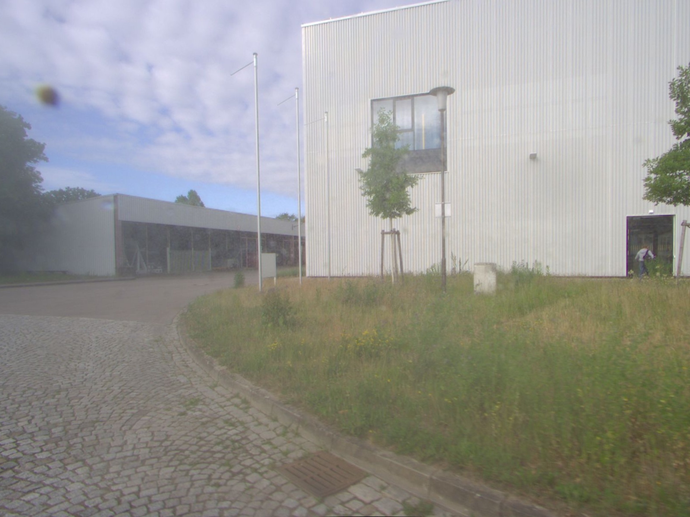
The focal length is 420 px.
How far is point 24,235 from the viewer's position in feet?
110

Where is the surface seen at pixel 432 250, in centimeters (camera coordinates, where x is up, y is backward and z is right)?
(40, -2298, 481)

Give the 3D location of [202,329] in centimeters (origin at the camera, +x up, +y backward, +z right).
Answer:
(-133, -838, -276)

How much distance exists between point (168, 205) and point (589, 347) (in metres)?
34.4

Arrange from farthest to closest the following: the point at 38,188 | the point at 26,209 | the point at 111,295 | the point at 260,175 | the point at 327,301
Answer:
the point at 38,188 → the point at 26,209 → the point at 111,295 → the point at 260,175 → the point at 327,301

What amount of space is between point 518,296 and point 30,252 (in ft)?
120

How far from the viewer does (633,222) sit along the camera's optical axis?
896 inches

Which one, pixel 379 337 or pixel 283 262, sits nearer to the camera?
pixel 379 337

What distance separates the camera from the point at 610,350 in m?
5.60

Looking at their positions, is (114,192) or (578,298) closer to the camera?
(578,298)

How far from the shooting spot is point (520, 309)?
933cm

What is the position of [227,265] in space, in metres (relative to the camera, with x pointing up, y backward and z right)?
(-0.68, -43.57, -11.88)

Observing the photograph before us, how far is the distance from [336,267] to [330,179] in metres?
5.01

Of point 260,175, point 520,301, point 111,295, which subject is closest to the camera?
point 520,301

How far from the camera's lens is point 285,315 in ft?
25.5

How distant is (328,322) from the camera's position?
28.0 feet

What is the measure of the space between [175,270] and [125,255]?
4.18 meters

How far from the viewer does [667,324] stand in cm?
708

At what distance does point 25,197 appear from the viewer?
98.4 ft

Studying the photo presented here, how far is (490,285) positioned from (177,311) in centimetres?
866

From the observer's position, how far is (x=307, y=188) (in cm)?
2545

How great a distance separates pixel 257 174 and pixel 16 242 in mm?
28922

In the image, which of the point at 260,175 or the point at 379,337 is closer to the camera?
the point at 379,337
